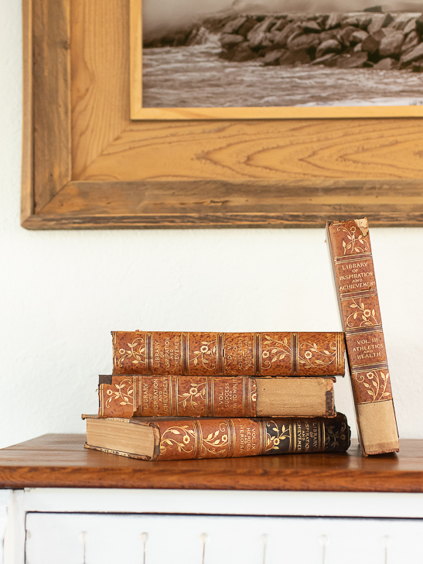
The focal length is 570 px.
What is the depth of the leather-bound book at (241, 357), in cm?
69.8
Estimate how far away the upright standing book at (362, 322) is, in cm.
67.8
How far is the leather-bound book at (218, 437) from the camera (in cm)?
66.6
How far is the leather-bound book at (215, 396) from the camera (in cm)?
68.0
